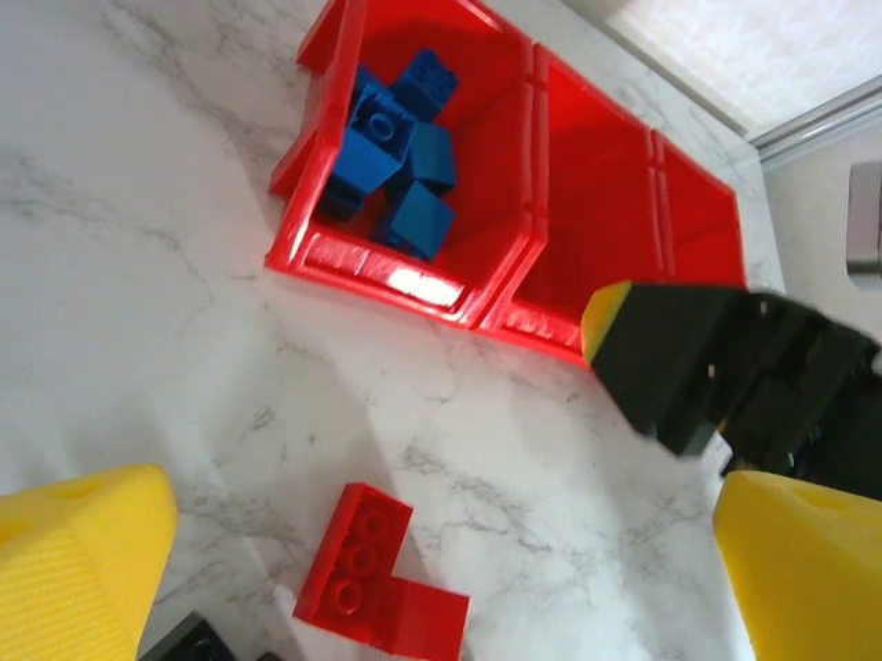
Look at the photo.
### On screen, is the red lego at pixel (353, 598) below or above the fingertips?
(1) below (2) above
(1)

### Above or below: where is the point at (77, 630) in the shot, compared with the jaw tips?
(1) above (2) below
(2)

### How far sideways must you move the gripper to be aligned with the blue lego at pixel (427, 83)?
Left 13 mm

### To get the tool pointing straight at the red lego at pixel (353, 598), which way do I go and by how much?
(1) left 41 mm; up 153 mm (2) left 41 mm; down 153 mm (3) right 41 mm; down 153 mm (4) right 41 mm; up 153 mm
(2)

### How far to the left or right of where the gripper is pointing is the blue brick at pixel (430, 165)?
Left 11 mm

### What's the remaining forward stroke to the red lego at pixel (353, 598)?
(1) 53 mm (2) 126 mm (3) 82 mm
(3)

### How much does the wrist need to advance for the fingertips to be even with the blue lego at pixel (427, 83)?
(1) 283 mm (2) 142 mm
(1)

